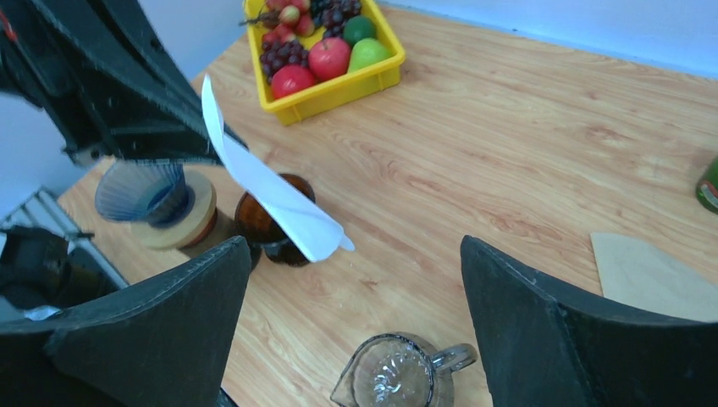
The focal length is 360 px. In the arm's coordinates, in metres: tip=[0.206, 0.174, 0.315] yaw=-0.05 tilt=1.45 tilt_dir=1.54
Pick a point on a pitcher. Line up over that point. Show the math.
Pitcher: pixel (397, 372)
Spot straight below the gripper: (398, 348)
Gap right in the picture ≈ -0.003 m
Gap up in the picture ≈ -0.020 m
Picture right, in the arm's axes = (cos(yaw), sin(yaw)) = (cos(-0.05), sin(-0.05)) = (0.999, -0.050)
Picture up, in the arm's axes = (-sin(yaw), cos(yaw)) = (0.050, 0.999)
Move = gap right × picture right + gap up × picture up = -0.003 × (0.999, -0.050) + (-0.020) × (0.050, 0.999) = (-0.004, -0.020) m
Target = tip + move = (0.206, 0.174) + (-0.004, -0.020) = (0.202, 0.154) m
Length of the move = √((-0.004)² + (-0.020)²) = 0.02040 m
Lined up already (within 0.02 m)? 0.02040 ≥ 0.02, so no
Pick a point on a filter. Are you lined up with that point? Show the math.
Filter: pixel (143, 194)
Spot straight below the gripper: (398, 348)
Gap right in the picture ≈ -0.253 m
Gap up in the picture ≈ 0.147 m
Picture right, in the arm's axes = (cos(yaw), sin(yaw)) = (cos(-0.05), sin(-0.05)) = (0.999, -0.050)
Picture up, in the arm's axes = (-sin(yaw), cos(yaw)) = (0.050, 0.999)
Move = gap right × picture right + gap up × picture up = -0.253 × (0.999, -0.050) + 0.147 × (0.050, 0.999) = (-0.245, 0.160) m
Target = tip + move = (0.206, 0.174) + (-0.245, 0.160) = (-0.039, 0.334) m
Length of the move = √((-0.245)² + 0.160²) = 0.293 m
Lined up (within 0.02 m)? 0.293 ≥ 0.02, so no
